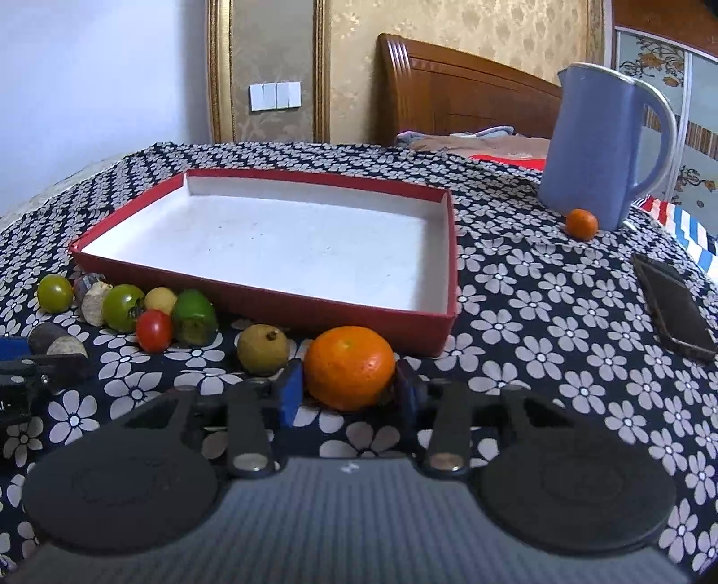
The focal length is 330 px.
> Is the big orange @ x=350, y=366 more than 0.091 m from where the picture was taken? Answer yes or no.
yes
> From the camera's point of view, is the surface at x=234, y=202 or the longan @ x=262, y=349 farther away? Answer in a sentence.
Given the longan @ x=262, y=349 and the surface at x=234, y=202, the farther one from the lens is the surface at x=234, y=202.
> Need the closer of the surface at x=537, y=511 and the surface at x=530, y=30 to the camera. Answer in a sentence.
Between the surface at x=537, y=511 and the surface at x=530, y=30, the lens is nearest to the surface at x=537, y=511.
